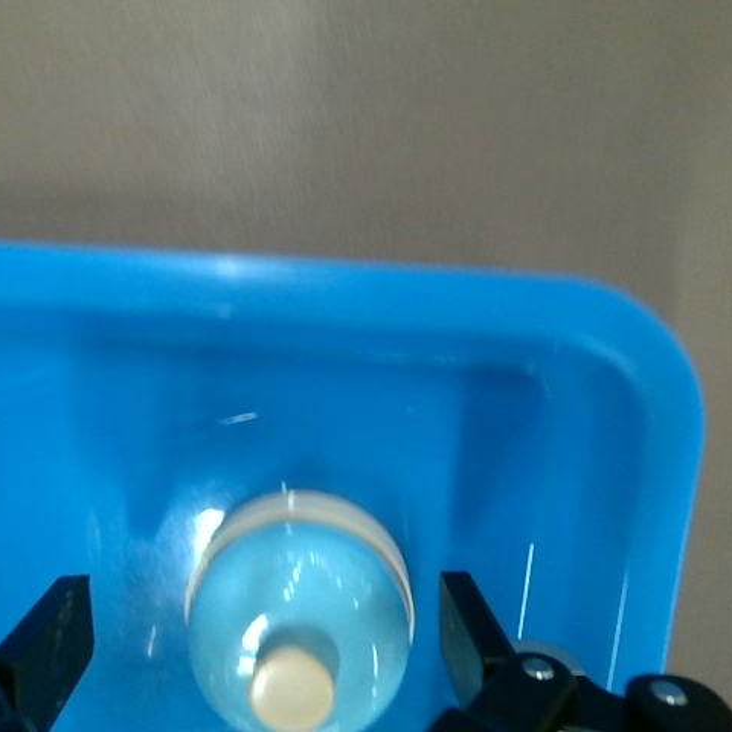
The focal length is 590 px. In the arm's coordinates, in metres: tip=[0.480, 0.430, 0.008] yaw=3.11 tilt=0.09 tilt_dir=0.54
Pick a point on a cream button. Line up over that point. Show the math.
Cream button: pixel (292, 687)
Going straight down, the gripper lands at: (264, 583)
Offset right in the picture ≈ 0.010 m
Offset up in the picture ≈ -0.011 m
Picture right, in the arm's axes = (cos(yaw), sin(yaw)) = (cos(3.11), sin(3.11)) = (-1.000, 0.032)
Picture up, in the arm's axes = (-sin(yaw), cos(yaw)) = (-0.032, -1.000)
Move = offset right × picture right + offset up × picture up = 0.010 × (-1.000, 0.032) + (-0.011) × (-0.032, -1.000) = (-0.010, 0.011) m
Goal = tip + move = (0.480, 0.430) + (-0.010, 0.011) = (0.470, 0.441) m
Length of the move = √((-0.010)² + 0.011²) = 0.015 m
Lined up before moving (within 0.02 m)? 0.015 < 0.02, so yes
